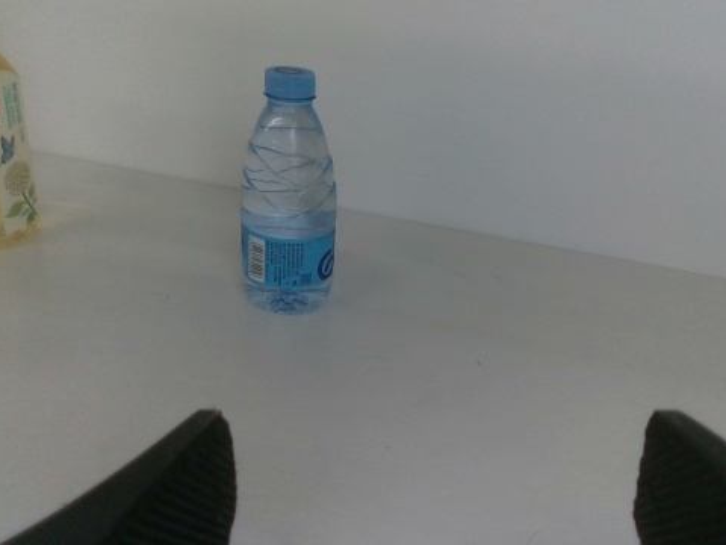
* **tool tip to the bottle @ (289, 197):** 34.2 centimetres
